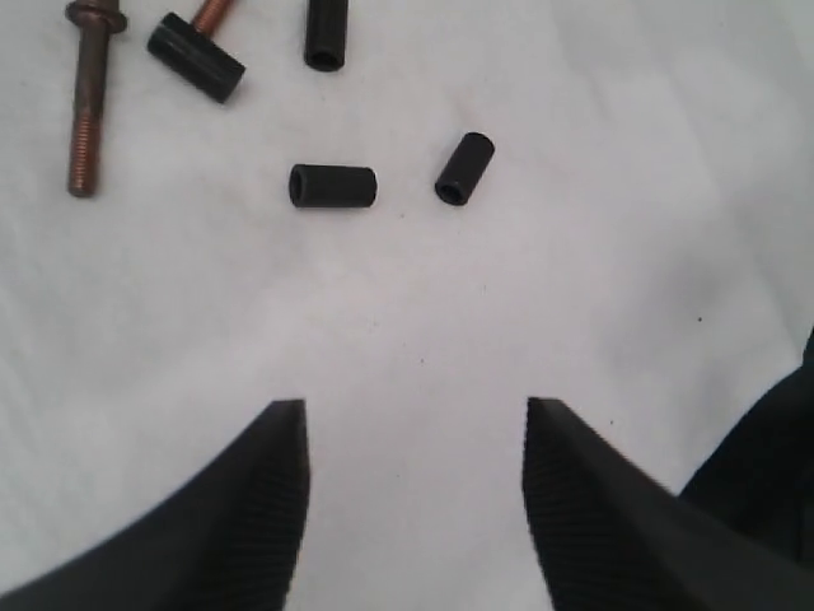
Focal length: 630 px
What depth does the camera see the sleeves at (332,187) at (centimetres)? 26.0 cm
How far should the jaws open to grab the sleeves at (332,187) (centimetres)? 1.8 cm
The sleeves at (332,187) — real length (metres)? 0.037 m
